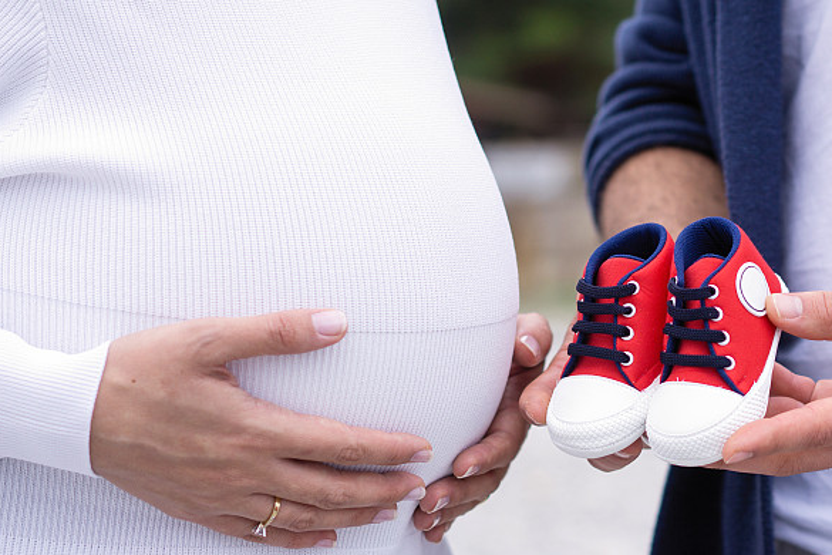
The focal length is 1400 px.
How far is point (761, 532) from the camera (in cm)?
79.1
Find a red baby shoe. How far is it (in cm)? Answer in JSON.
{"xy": [714, 343], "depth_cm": 67.2}
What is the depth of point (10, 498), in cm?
63.4
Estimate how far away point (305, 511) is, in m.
0.650
